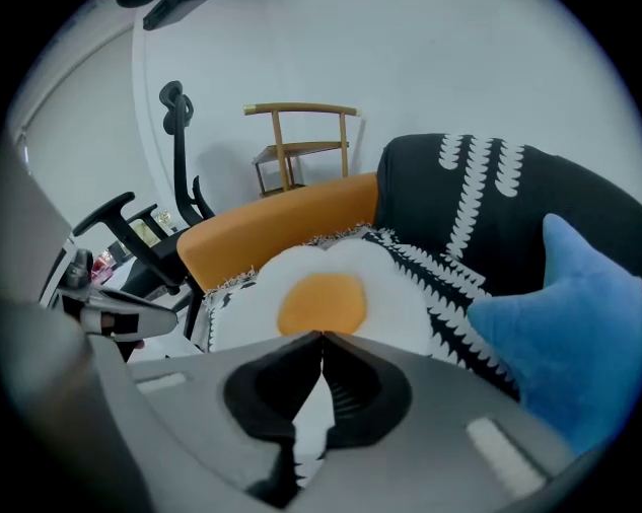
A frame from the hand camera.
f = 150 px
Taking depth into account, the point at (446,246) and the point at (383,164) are 27.9 cm apart.
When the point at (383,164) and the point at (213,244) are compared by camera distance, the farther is the point at (383,164).
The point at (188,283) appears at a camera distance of 68.2 cm.
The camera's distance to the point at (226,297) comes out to 31.6 cm.
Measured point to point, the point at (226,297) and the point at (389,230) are 46.9 cm apart.
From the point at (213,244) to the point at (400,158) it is 50.8 cm.
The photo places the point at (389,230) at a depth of 43.4 cm.
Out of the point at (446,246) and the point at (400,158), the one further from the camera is the point at (400,158).
